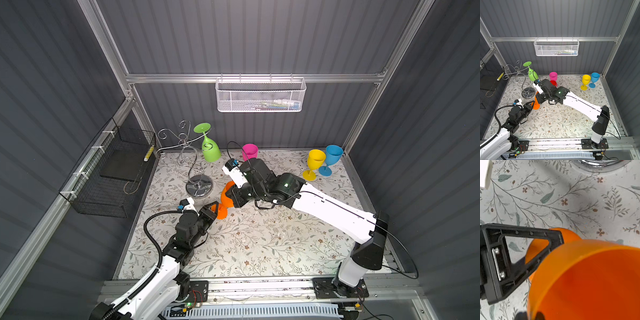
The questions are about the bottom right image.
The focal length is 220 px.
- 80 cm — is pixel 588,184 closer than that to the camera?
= Yes.
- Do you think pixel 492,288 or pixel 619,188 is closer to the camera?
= pixel 492,288
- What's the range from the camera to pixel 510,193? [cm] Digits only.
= 43.5
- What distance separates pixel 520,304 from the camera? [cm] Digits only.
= 38.8
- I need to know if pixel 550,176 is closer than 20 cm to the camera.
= No.
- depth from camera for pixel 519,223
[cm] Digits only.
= 41.8
